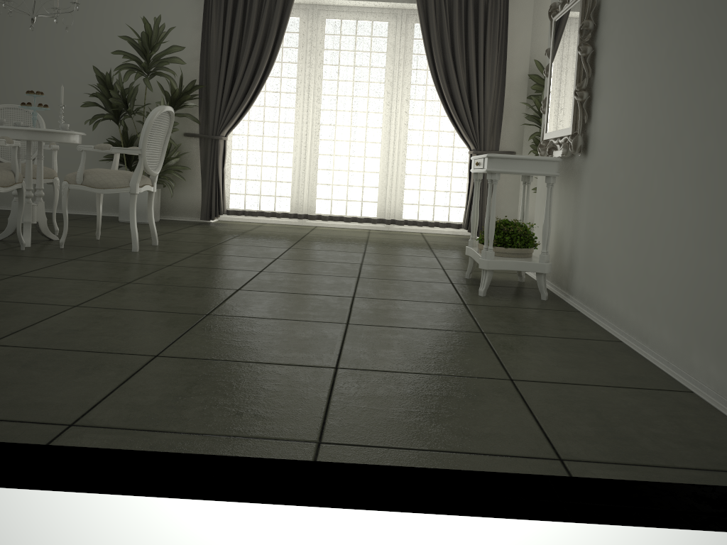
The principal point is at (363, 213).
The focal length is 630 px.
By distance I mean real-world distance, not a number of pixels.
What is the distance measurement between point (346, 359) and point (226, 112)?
4851 millimetres

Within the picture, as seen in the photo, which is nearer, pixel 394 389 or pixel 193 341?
pixel 394 389

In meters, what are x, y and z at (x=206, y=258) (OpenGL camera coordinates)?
(-1.08, -0.31, -4.34)

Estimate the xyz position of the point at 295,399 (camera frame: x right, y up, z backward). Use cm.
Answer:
(-20, -54, -181)

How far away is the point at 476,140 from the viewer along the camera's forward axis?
21.4ft

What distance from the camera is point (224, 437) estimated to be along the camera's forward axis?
1528mm

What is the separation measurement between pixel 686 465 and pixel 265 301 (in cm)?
201

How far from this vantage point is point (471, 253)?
4018 mm

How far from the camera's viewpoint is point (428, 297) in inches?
134

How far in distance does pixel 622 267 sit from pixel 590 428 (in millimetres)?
1278

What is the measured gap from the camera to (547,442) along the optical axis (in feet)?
5.28

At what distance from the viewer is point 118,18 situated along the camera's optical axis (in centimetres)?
688

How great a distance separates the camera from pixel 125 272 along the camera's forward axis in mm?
3648

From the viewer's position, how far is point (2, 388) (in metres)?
1.76

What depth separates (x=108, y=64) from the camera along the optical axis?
6919 mm

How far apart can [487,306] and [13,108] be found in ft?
14.5

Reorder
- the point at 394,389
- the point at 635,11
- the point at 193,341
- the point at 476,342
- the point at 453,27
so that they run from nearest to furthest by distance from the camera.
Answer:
the point at 394,389
the point at 193,341
the point at 476,342
the point at 635,11
the point at 453,27

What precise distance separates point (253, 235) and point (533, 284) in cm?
287

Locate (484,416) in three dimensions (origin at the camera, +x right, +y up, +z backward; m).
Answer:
(0.34, -0.57, -1.76)

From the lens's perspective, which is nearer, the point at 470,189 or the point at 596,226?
the point at 596,226

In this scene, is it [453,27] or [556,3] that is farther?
[453,27]

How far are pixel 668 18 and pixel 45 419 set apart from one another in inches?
101

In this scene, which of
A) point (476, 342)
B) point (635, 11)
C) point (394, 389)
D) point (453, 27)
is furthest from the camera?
point (453, 27)
